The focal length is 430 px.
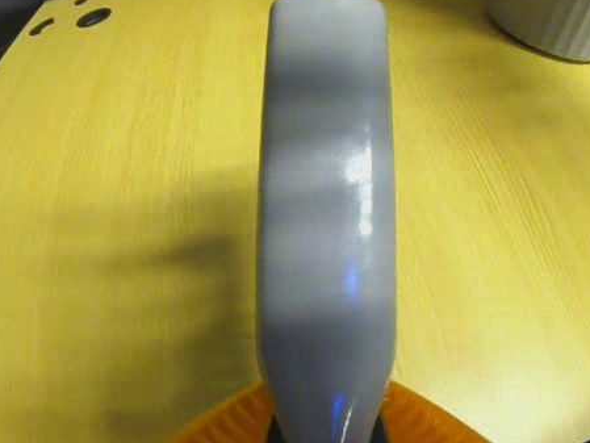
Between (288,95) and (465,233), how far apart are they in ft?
0.741

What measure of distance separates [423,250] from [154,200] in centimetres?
21.5

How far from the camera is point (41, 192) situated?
0.347 m

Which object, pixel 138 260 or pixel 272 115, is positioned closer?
pixel 272 115

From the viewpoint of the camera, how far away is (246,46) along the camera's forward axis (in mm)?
435

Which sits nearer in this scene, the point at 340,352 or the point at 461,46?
the point at 340,352

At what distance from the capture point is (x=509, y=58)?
403 millimetres

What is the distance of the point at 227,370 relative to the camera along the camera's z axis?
25.7 cm

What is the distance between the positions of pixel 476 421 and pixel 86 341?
0.274 meters

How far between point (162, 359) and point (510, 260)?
10.18 inches

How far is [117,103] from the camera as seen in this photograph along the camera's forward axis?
1.319 feet

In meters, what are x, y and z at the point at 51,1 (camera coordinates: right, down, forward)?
(-0.466, -0.443, 0.583)

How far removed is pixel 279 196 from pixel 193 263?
0.202 metres

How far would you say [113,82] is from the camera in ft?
1.386

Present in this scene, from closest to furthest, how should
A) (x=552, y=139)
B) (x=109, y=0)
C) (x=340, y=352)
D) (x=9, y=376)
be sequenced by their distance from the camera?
(x=340, y=352), (x=9, y=376), (x=552, y=139), (x=109, y=0)

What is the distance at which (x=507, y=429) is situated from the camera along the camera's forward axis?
0.217 m

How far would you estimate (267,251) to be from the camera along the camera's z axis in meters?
0.114

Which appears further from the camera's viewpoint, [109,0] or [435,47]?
[109,0]

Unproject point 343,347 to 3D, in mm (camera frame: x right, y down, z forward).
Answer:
(12, 38, 106)

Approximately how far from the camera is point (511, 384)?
23.3cm

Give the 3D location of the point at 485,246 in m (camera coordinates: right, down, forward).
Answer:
(0.140, 0.023, 0.288)

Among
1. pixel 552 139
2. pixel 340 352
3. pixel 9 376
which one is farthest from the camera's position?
pixel 552 139

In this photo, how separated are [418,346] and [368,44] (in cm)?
21.6
